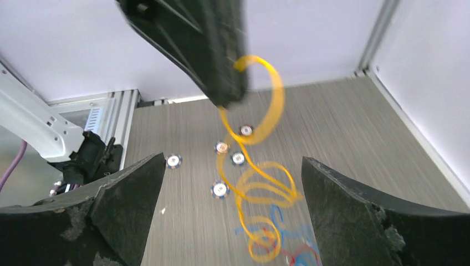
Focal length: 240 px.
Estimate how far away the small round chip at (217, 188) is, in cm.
56.0
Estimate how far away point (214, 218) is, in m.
0.48
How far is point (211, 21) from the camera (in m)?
0.11
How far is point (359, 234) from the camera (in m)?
0.08
